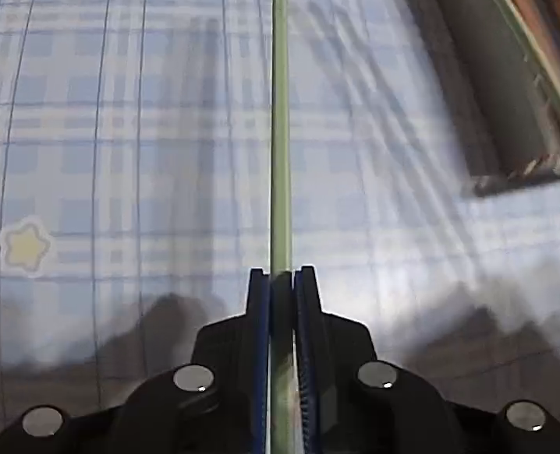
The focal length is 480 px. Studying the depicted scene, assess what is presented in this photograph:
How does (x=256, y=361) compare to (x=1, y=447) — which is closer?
(x=1, y=447)

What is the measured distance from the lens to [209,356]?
93 millimetres

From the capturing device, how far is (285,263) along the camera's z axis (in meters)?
0.130

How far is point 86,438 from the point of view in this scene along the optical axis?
74 mm

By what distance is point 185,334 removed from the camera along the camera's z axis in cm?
16.2

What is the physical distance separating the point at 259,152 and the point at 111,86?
0.211 ft

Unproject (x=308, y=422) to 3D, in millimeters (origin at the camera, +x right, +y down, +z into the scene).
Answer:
(5, 34, 78)

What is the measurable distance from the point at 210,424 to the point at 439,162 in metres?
0.164

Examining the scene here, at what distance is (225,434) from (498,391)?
15.7 cm

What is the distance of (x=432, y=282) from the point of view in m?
0.191

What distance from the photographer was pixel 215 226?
0.570 ft

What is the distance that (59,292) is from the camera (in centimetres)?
15.4

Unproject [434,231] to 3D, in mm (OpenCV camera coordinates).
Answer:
(65, 3, 196)

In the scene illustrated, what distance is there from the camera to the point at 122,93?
17.5 centimetres

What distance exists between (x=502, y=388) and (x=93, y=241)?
0.179 m

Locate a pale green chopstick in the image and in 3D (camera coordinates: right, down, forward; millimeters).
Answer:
[279, 103], at (0, -37, 142)

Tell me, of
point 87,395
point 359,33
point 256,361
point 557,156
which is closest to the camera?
point 256,361

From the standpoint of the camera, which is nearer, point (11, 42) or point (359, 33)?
point (11, 42)
